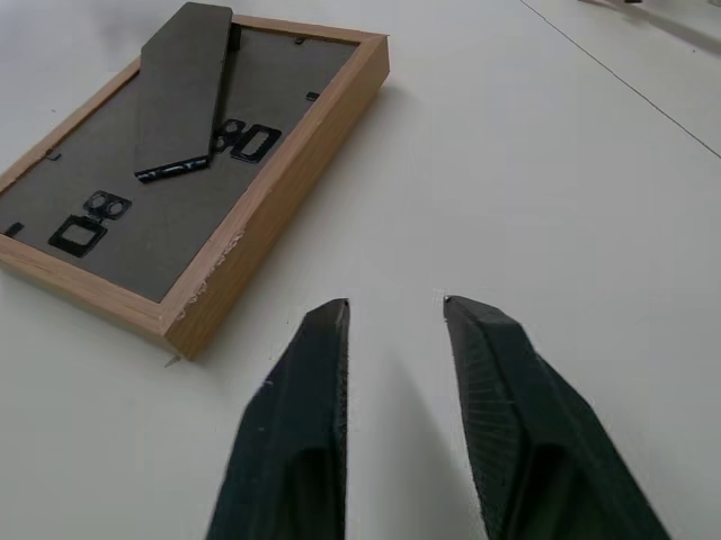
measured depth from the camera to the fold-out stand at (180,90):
20 cm
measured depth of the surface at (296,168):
17 cm
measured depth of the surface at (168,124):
18 cm
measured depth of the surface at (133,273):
15 cm
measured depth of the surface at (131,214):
16 cm
